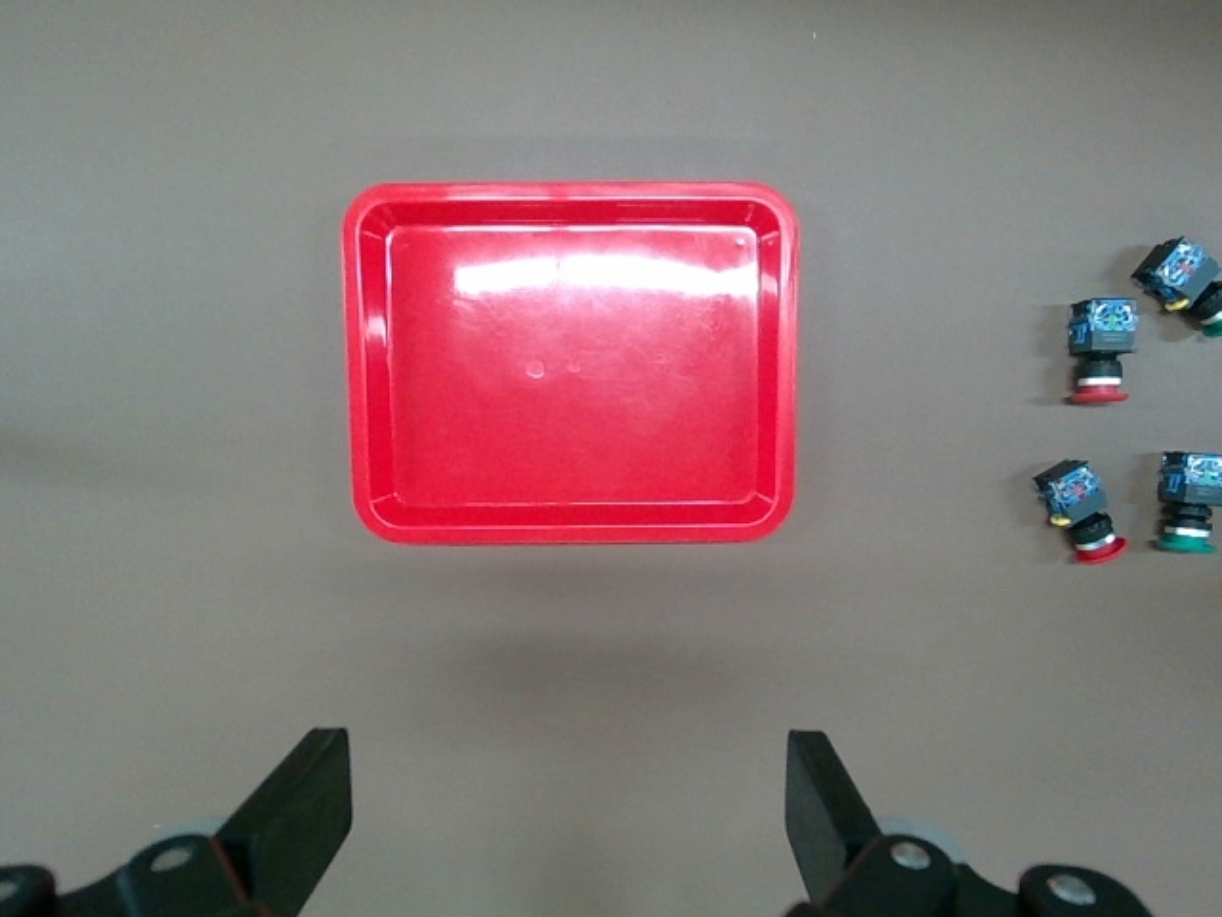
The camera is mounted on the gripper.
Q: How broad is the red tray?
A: 0.34 m
